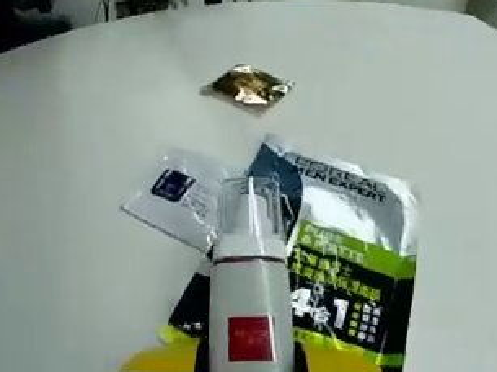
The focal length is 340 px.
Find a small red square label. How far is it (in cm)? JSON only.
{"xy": [251, 327], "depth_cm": 10.3}
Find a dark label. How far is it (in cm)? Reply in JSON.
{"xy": [170, 191], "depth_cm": 20.7}
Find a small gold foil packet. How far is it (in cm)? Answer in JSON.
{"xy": [251, 85], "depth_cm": 30.0}
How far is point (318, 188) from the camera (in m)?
0.22
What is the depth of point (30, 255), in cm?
16.6
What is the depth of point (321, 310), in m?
0.16
